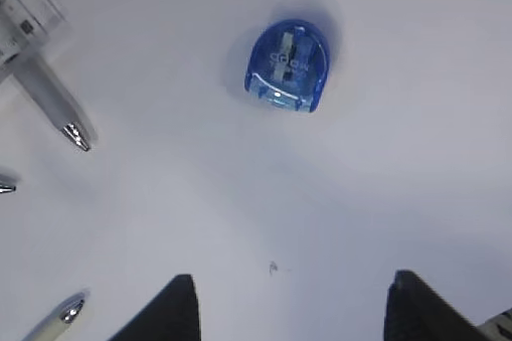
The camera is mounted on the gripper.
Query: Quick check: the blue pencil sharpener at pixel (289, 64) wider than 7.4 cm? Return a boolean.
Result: False
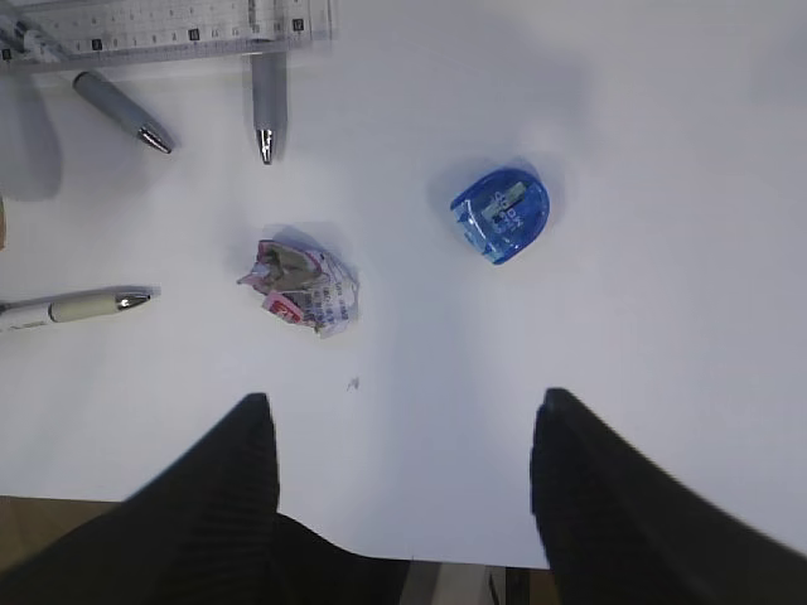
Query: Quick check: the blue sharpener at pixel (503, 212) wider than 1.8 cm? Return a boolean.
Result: True
